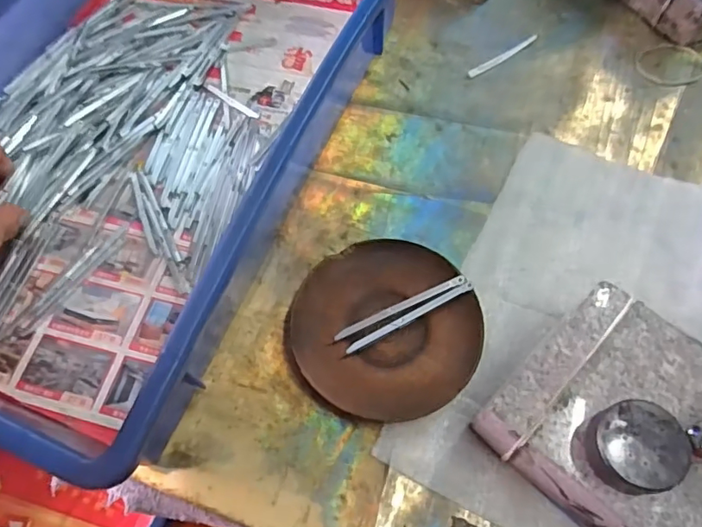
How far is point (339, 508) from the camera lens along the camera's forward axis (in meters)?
0.300

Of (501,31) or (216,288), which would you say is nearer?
(216,288)

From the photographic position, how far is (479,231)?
14.69 inches

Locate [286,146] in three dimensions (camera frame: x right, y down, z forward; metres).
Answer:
(-0.039, -0.071, 0.324)

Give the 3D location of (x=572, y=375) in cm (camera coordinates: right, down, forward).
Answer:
(11.1, 5.6, 26.7)

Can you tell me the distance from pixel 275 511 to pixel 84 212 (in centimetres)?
25.0

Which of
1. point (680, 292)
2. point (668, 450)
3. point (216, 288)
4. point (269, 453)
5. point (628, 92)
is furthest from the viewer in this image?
point (628, 92)

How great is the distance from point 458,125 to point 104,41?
11.89 inches

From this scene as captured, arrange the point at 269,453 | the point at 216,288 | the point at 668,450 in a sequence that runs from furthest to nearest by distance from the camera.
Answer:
the point at 269,453 > the point at 216,288 > the point at 668,450

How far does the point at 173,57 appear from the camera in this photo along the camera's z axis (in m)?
0.448

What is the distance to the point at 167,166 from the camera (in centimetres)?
39.9

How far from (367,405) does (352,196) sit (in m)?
0.154

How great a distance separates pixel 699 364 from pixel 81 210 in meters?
0.401

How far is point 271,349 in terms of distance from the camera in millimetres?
343

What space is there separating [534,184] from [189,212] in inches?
9.78

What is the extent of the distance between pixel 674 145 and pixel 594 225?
103mm

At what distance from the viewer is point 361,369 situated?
1.073 ft

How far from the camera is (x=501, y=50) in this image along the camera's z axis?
45.1 cm

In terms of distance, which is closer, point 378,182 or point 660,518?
point 660,518

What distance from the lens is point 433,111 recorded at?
0.426m

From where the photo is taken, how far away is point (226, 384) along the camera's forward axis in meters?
0.336

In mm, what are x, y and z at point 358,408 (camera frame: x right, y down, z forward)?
(4, 83, 308)

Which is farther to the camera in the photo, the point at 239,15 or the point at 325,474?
the point at 239,15
